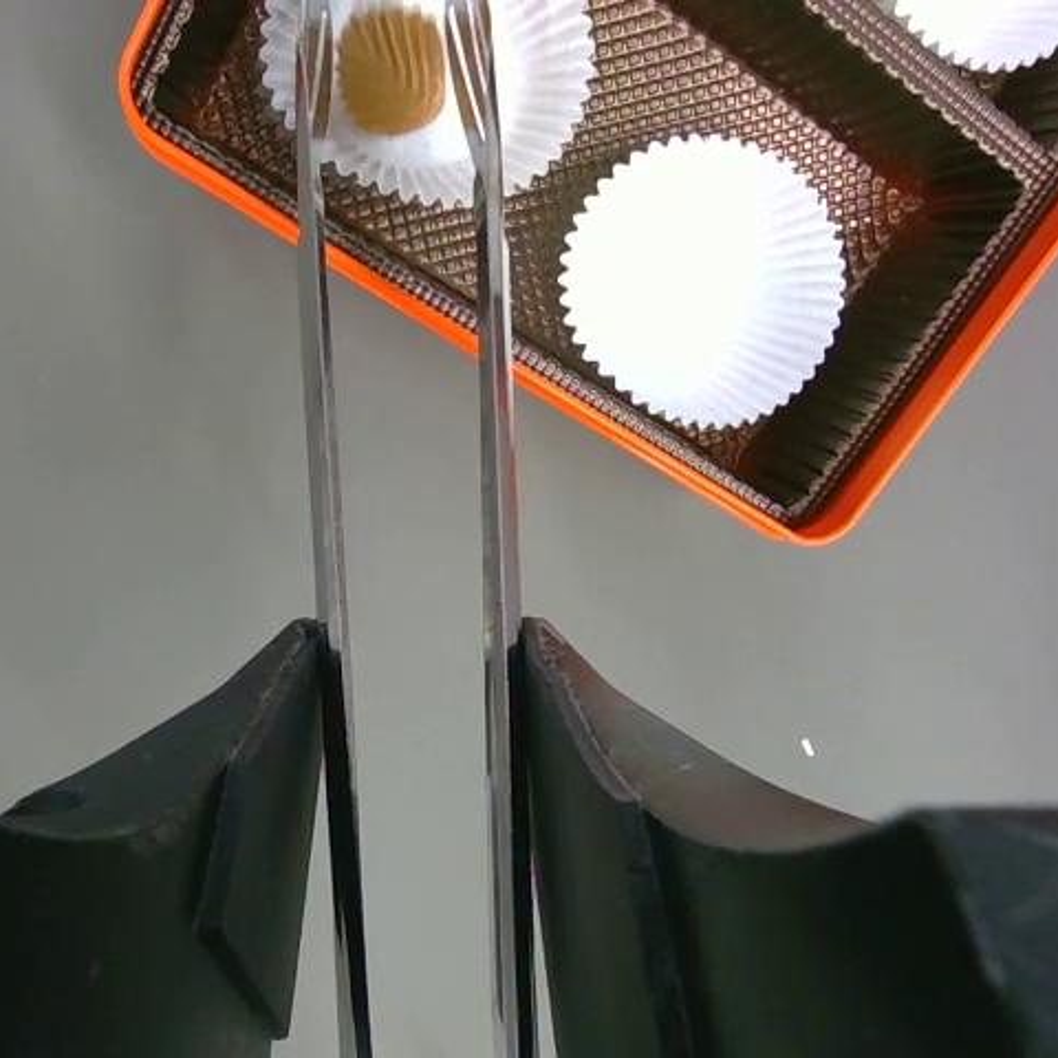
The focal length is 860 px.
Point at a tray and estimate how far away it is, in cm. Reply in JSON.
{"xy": [955, 177], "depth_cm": 21.7}
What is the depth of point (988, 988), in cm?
3.1
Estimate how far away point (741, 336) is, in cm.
22.1
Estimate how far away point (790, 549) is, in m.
0.279
